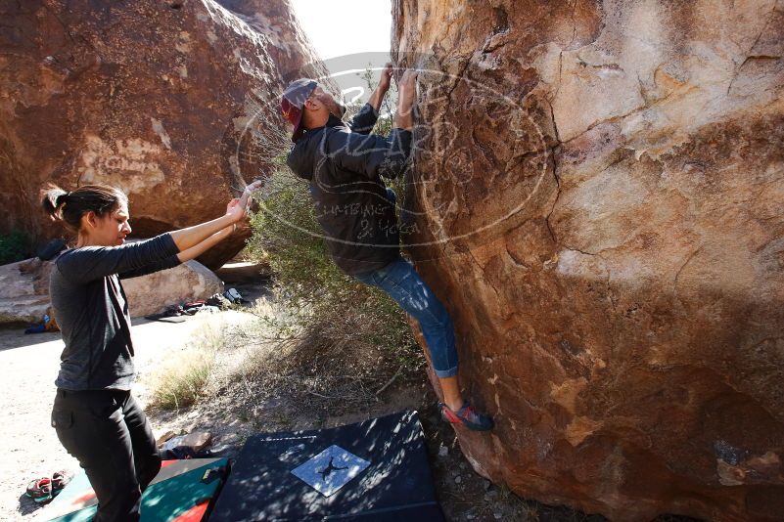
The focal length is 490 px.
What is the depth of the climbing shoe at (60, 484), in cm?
318.2
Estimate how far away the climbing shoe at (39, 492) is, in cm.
307.8
